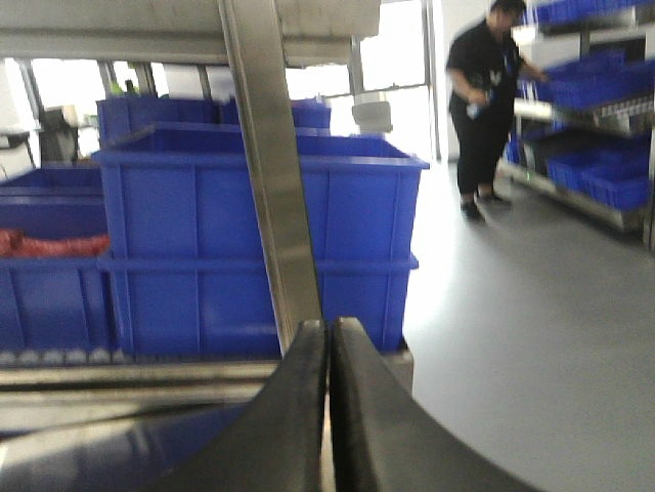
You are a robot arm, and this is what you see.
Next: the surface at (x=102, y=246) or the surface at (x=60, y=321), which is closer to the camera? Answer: the surface at (x=60, y=321)
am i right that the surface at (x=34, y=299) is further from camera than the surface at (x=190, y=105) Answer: no
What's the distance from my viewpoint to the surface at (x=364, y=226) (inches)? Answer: That's 30.5 in.
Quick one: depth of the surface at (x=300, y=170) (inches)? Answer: Roughly 25.0 in from the viewpoint.
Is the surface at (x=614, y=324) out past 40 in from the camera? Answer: yes
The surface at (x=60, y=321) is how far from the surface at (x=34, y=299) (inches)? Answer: 2.0 in or so.
